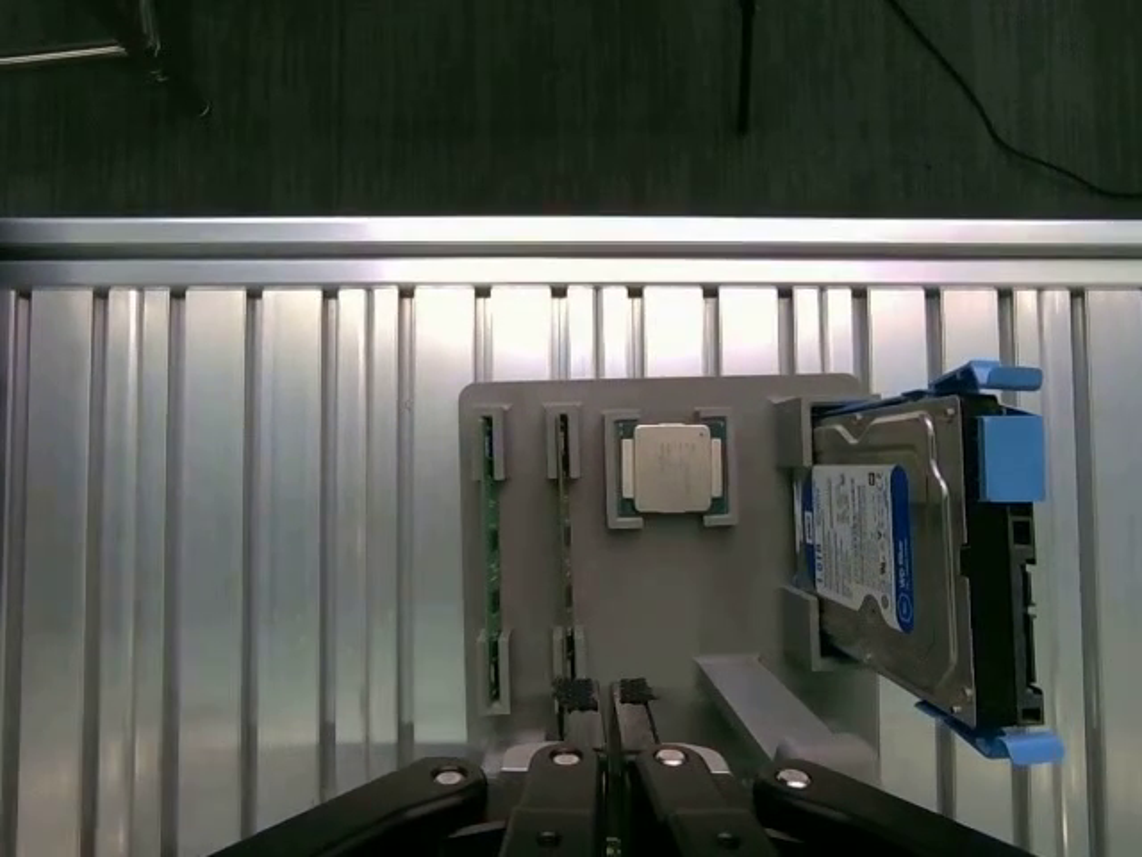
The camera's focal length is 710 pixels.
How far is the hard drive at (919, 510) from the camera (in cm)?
24.0
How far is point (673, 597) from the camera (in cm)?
35.4
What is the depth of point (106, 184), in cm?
119.3
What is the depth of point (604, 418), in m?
0.351
